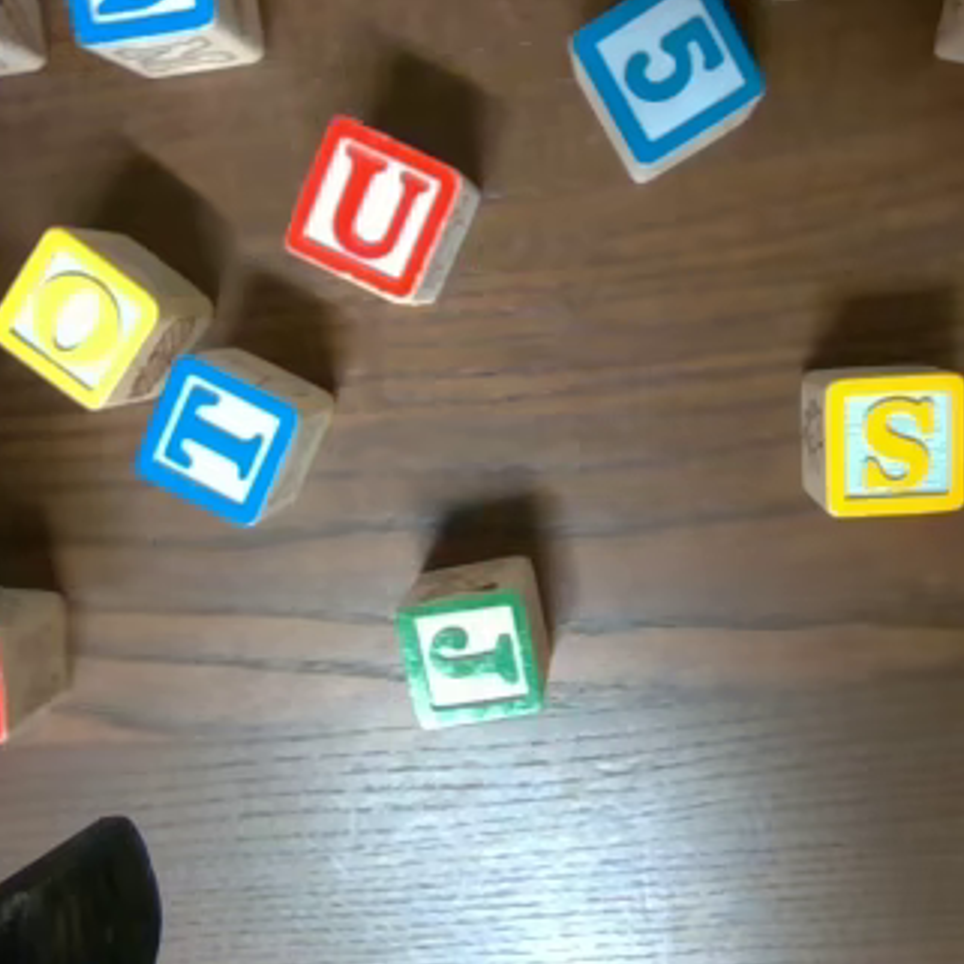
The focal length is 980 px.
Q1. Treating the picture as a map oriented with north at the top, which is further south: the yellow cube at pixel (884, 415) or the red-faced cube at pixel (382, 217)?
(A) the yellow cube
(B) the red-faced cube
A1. A

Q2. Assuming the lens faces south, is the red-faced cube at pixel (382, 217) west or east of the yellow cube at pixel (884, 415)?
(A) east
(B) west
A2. A

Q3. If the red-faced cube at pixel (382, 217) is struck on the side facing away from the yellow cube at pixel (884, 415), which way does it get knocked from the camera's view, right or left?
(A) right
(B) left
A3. A

